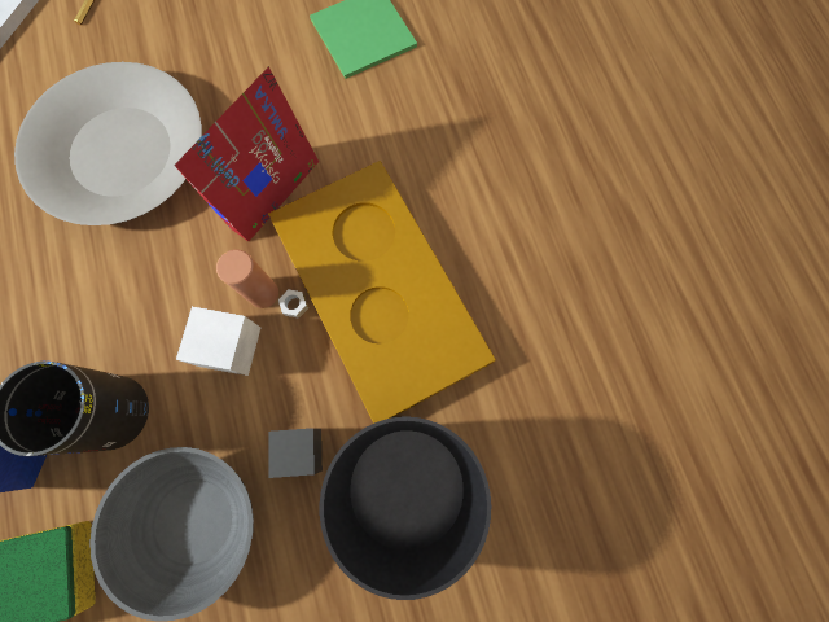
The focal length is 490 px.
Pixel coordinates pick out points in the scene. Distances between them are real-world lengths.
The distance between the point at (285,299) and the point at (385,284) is 3 inches.
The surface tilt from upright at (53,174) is 62°.
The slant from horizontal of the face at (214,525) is 0°.
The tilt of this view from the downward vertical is 14°.
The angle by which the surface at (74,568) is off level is 88°.
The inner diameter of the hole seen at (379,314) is 2 inches.
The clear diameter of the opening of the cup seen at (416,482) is 4 inches.
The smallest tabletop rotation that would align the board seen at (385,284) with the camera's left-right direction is 62°.
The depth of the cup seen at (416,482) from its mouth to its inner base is 3 inches.
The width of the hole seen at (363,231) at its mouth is 2 inches.
